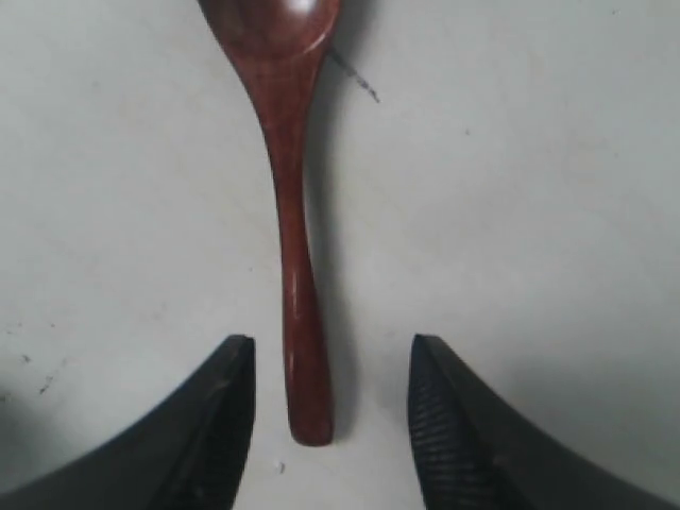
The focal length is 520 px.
spoon pixel	(298, 318)
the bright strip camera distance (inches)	no bright strip in view
